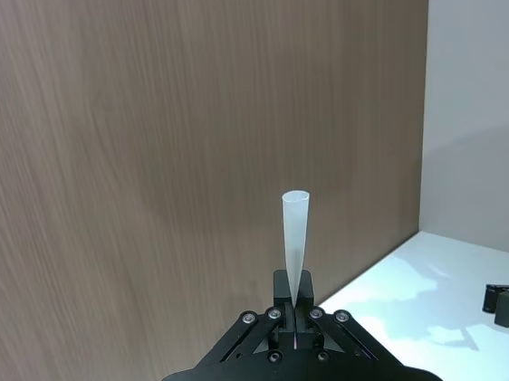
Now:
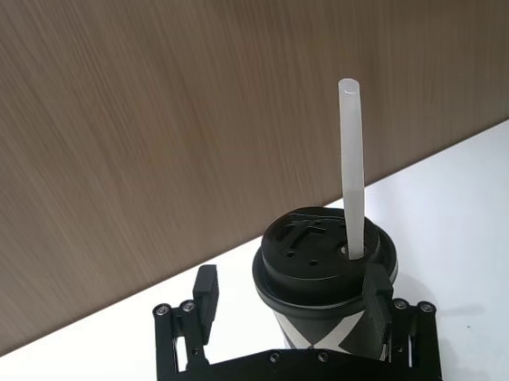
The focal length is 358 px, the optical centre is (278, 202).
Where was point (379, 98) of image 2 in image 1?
[283, 269]
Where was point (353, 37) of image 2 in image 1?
[265, 230]
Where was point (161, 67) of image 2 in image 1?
[115, 275]
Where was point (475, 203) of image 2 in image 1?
hidden
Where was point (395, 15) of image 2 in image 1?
hidden
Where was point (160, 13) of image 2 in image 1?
[120, 234]
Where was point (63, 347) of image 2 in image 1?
out of view
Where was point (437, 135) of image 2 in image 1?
[325, 287]
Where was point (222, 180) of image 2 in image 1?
[156, 359]
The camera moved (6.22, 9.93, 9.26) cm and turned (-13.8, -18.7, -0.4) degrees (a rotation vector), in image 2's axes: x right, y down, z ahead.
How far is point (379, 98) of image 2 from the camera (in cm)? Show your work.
Same point in image 1: (283, 269)
Lens distortion: small
Without the rotation = (283, 269) rotated by (13.8, 18.7, 0.4) degrees = (404, 183)
Parallax in y = 183 - 98 = 85 px
Pixels from centre = 183 - 202 = -19 px
Depth = (focal length * move down - pixels from centre * move ahead) / parallax = (358 * 9.93 - (-19) * 9.26) / 85 = (3554.94 - (-175.94)) / 85 = 3730.88 / 85 = 43.9 cm
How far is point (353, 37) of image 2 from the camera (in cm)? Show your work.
Same point in image 1: (265, 230)
Lens distortion: small
Without the rotation = (265, 230) rotated by (13.8, 18.7, 0.4) degrees = (386, 142)
Parallax in y = 142 - 37 = 105 px
Pixels from centre = 142 - 202 = -60 px
Depth = (focal length * move down - pixels from centre * move ahead) / parallax = (358 * 9.93 - (-60) * 9.26) / 105 = (3554.94 - (-555.6)) / 105 = 4110.54 / 105 = 39.1 cm
